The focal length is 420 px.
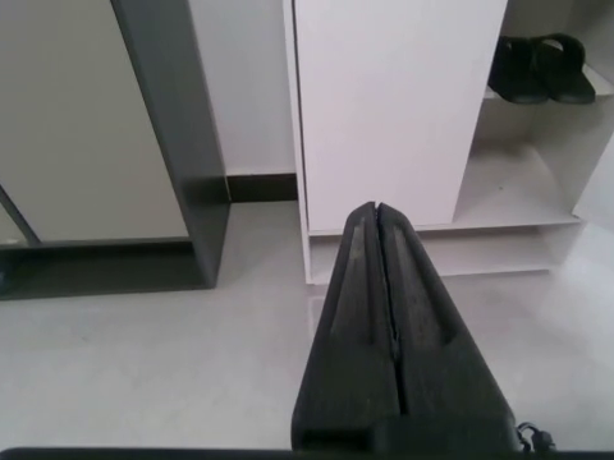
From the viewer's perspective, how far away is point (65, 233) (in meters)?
0.63

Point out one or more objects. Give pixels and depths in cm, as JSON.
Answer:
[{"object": "pale floor", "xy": [165, 358], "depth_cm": 64.5}]

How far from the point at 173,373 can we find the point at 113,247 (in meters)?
0.26

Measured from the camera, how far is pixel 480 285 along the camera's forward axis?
70.9cm

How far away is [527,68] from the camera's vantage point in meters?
0.56

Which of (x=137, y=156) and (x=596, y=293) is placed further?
(x=596, y=293)

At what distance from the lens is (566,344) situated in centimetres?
62.4

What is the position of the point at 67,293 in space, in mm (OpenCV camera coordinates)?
(-389, 104, 716)

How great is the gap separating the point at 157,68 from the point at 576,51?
560 millimetres

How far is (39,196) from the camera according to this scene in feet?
1.92

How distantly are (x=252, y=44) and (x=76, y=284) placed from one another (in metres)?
0.49

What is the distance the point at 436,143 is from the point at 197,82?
39.4cm

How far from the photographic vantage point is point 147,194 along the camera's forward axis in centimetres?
58.4

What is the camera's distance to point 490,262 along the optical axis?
27.34 inches

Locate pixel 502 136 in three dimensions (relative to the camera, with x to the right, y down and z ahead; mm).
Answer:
(378, -182, 782)

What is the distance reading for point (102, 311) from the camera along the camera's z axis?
0.71 m

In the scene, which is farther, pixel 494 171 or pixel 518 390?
pixel 494 171

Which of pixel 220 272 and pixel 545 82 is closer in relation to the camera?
pixel 545 82
